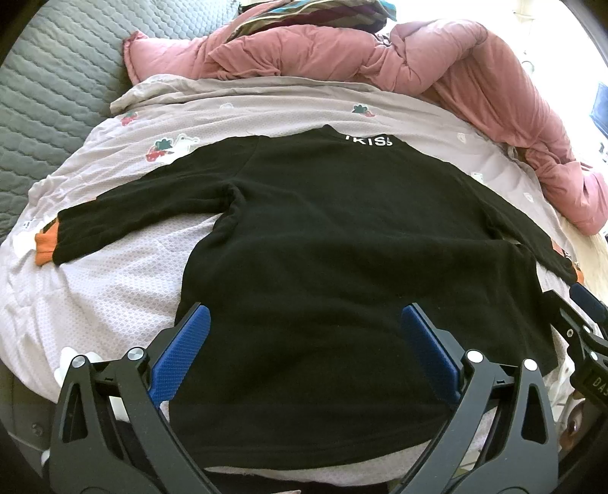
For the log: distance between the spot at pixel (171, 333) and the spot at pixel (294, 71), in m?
Best guess: 0.635 meters.

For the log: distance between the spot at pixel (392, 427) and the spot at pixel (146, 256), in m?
Best guess: 0.254 meters.

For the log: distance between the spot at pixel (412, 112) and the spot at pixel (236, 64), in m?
Best guess: 0.479 meters.

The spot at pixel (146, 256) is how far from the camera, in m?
Approximately 0.185 meters.

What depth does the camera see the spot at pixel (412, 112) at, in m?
I'd say 0.510 meters.

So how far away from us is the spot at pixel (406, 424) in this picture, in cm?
Looks like 12.2 centimeters.

